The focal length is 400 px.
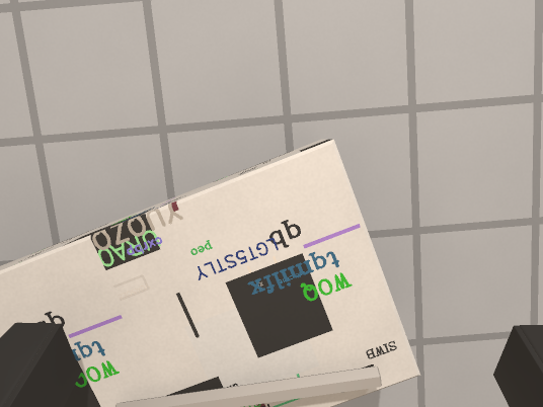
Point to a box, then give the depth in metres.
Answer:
(206,304), 0.100 metres

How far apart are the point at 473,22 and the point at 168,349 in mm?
126

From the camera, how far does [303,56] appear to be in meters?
0.122

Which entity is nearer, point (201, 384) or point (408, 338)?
point (201, 384)

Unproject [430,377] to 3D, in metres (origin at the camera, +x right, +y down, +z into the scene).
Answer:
(0.054, 0.059, 0.137)

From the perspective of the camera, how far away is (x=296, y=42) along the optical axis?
0.397ft

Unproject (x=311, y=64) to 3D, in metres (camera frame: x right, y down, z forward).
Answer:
(0.012, -0.042, 0.122)

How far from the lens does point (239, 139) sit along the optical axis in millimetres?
126

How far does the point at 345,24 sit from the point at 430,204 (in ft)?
0.200

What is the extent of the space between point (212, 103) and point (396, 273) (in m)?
0.080

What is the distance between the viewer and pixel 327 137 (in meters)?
0.125

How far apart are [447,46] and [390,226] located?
57 mm

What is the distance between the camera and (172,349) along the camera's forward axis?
0.102 m

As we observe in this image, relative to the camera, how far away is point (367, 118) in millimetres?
124

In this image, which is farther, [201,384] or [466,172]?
[466,172]

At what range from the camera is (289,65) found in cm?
12.2

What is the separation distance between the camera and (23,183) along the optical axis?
0.130 meters
